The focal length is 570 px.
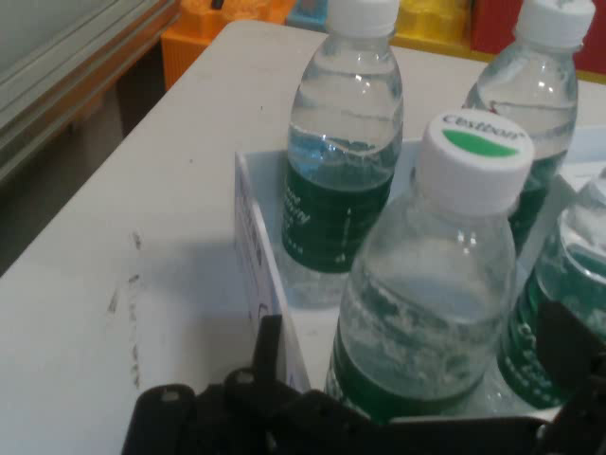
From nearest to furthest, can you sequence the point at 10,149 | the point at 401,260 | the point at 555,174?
the point at 401,260
the point at 555,174
the point at 10,149

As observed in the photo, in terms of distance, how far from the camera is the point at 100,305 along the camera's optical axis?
1.136ft

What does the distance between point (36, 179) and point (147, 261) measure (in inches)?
18.52

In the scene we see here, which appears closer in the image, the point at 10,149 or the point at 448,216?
the point at 448,216

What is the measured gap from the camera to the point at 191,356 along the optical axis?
0.324 meters

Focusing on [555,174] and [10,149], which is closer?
[555,174]

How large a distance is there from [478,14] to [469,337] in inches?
33.71

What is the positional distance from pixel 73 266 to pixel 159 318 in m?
0.072

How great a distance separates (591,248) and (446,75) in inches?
17.47

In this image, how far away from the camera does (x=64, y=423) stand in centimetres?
28.8

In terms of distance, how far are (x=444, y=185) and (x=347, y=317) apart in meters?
0.069

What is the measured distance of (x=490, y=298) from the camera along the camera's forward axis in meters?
0.182

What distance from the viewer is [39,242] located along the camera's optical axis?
38.2 centimetres

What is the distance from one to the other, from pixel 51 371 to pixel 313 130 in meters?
0.190

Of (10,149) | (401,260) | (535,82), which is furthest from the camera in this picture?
(10,149)

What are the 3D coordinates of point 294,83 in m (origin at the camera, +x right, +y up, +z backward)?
(-0.009, 0.146, -0.587)

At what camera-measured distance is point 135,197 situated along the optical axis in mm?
426

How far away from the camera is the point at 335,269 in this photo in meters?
0.334

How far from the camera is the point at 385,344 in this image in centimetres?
19.7

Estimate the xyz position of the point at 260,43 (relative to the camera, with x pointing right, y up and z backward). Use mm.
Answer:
(-48, 208, -652)

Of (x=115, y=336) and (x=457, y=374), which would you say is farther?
(x=115, y=336)

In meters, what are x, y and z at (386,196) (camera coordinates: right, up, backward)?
(0.046, 0.017, -0.316)

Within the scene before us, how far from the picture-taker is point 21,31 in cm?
67.2
